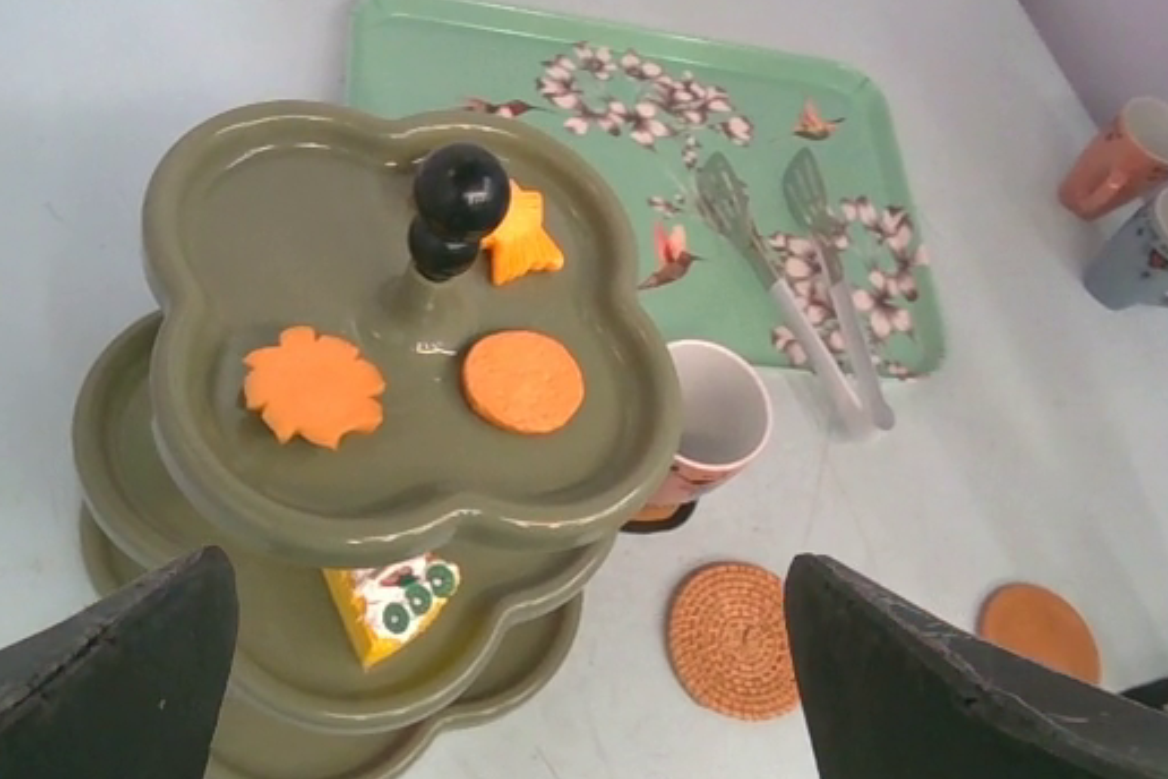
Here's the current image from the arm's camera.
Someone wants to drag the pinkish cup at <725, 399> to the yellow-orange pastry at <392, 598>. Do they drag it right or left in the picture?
Left
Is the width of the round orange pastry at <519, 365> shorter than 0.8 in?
No
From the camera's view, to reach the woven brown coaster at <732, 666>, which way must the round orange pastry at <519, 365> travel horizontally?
Right
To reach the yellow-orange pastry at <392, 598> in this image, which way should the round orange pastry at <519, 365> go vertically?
Down
